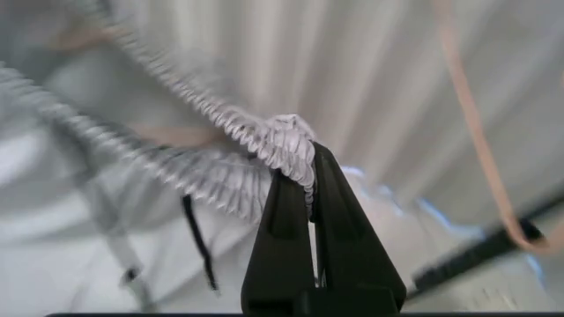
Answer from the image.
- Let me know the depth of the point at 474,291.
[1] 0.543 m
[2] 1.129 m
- 2
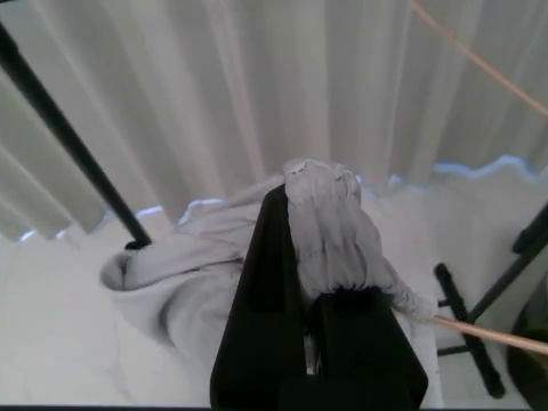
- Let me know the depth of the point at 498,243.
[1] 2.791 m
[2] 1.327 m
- 2
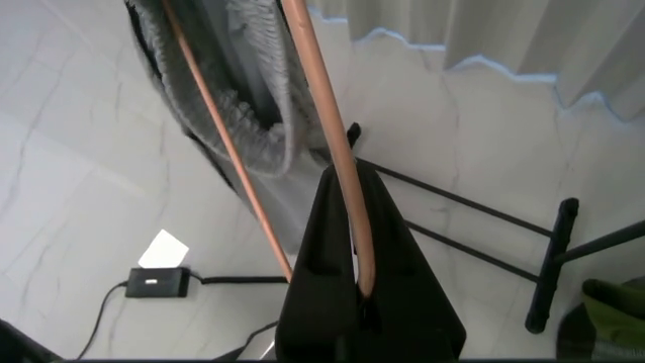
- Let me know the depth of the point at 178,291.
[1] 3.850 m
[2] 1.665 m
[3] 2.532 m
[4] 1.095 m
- 4
